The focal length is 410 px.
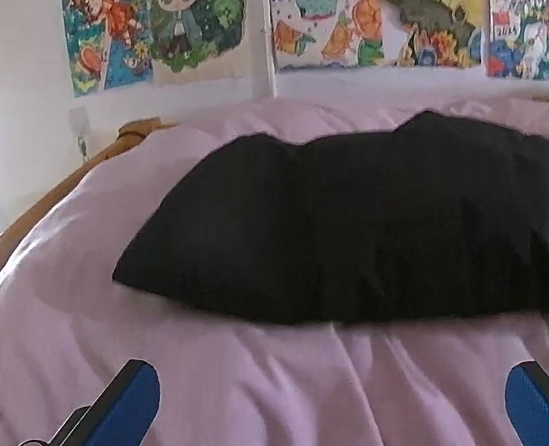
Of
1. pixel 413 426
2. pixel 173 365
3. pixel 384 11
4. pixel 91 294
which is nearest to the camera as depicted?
pixel 413 426

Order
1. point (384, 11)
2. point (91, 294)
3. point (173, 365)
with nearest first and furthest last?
point (173, 365), point (91, 294), point (384, 11)

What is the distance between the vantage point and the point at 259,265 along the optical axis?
270 millimetres

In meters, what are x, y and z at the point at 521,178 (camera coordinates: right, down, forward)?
(0.180, -0.035, 0.264)

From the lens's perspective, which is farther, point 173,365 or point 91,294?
point 91,294

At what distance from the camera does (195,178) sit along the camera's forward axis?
0.350 m

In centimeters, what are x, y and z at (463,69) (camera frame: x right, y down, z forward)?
(46.6, -39.8, 91.5)

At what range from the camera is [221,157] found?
390 mm

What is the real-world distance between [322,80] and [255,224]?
2.484 feet

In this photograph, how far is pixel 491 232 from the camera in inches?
9.47

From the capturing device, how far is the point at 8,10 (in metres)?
0.893

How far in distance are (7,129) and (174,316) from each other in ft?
3.775

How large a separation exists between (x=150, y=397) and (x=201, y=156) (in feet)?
1.734

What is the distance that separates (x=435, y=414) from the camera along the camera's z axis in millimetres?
220

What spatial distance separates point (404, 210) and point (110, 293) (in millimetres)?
233

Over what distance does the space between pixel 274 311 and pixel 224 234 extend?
0.065 meters

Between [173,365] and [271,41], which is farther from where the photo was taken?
[271,41]

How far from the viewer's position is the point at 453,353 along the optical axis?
25.1 cm

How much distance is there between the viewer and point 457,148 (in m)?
0.308

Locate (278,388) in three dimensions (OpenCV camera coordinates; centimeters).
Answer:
(0.1, 10.1, 23.7)

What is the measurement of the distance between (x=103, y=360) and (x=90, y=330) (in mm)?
33

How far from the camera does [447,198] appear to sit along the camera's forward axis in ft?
0.851
